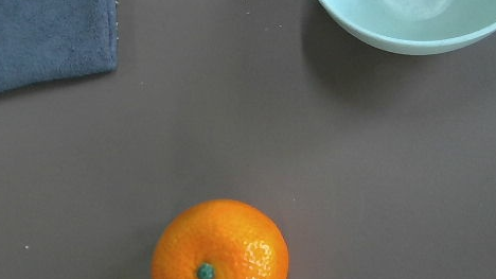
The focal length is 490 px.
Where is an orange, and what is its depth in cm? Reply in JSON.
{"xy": [222, 255], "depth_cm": 24.0}
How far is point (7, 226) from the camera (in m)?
0.326
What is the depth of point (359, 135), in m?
0.301
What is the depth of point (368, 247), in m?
0.281
